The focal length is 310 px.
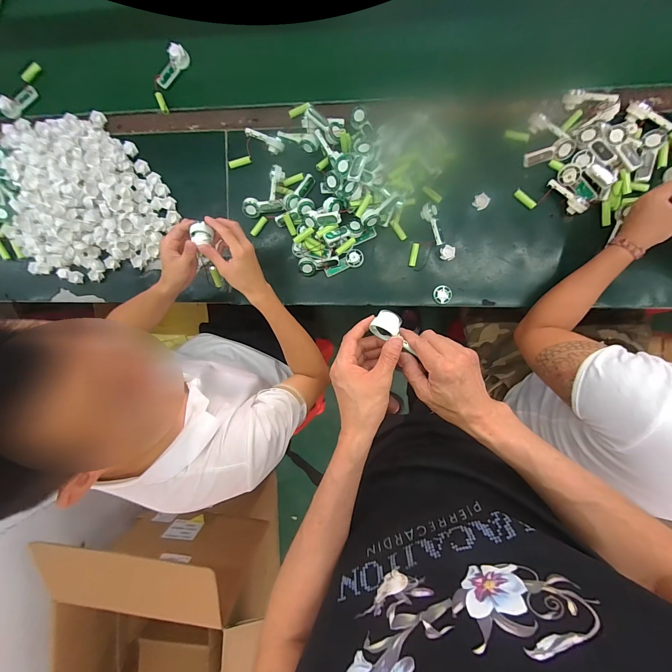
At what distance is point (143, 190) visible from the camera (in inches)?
29.31

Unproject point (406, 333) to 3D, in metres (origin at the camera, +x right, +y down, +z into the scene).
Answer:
(0.098, -0.003, 0.433)

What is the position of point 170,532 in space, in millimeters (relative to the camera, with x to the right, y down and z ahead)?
(-563, 669, 1059)

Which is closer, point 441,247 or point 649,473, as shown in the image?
point 649,473

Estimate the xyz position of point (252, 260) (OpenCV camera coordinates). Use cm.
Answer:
(-15.5, -14.1, 57.7)

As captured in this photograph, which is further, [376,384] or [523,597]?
[376,384]

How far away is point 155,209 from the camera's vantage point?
29.42 inches

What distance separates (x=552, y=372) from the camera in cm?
57.7

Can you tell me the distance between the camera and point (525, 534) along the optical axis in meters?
0.280

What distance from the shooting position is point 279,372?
2.775 ft

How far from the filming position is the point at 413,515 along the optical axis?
0.353 m

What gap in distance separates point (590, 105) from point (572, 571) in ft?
2.747

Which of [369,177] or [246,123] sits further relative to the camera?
[246,123]

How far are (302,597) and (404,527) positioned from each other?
141 mm

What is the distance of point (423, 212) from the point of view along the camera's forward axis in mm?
670

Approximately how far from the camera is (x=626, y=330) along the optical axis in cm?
82.3

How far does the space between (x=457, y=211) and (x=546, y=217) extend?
7.50 inches

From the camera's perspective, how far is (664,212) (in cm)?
53.3

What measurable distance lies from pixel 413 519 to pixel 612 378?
0.380 metres

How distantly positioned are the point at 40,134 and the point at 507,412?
1.157 metres

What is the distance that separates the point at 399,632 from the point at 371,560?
95 mm

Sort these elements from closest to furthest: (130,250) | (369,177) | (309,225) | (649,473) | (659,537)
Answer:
(659,537) → (649,473) → (369,177) → (309,225) → (130,250)

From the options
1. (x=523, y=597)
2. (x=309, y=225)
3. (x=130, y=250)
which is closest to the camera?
(x=523, y=597)
